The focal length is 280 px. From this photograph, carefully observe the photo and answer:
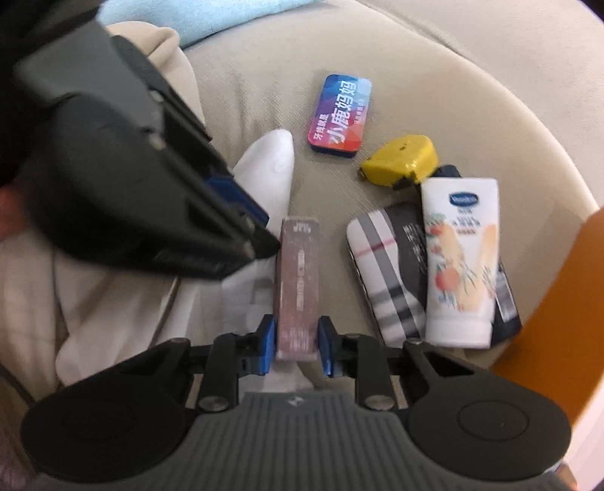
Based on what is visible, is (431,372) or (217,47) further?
(217,47)

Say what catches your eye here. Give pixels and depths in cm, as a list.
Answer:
- plaid case (385, 280): 18.1 cm
- colourful tin (340, 113): 22.3 cm
- lotion tube (459, 261): 14.8 cm
- photo card box (298, 287): 13.6 cm
- yellow tape measure (400, 164): 17.8 cm
- white sock (270, 170): 19.7 cm

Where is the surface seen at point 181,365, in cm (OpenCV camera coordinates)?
(-3.8, 3.3, 7.6)

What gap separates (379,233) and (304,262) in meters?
0.073

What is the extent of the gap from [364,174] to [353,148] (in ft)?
0.077

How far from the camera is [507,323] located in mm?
153

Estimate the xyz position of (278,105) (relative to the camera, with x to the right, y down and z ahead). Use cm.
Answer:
(-2.7, -15.2, 25.0)

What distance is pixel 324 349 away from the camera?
0.109 m

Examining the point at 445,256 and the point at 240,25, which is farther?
the point at 240,25

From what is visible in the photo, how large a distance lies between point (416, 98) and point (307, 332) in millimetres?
266

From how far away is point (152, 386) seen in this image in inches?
2.27

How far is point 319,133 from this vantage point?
220mm

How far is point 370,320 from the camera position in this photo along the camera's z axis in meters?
0.184

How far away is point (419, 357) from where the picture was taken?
0.077 metres

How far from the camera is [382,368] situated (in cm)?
7.4

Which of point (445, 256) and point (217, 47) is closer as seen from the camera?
point (445, 256)

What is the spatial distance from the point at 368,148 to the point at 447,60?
231 mm

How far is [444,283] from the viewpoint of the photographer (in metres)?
0.152
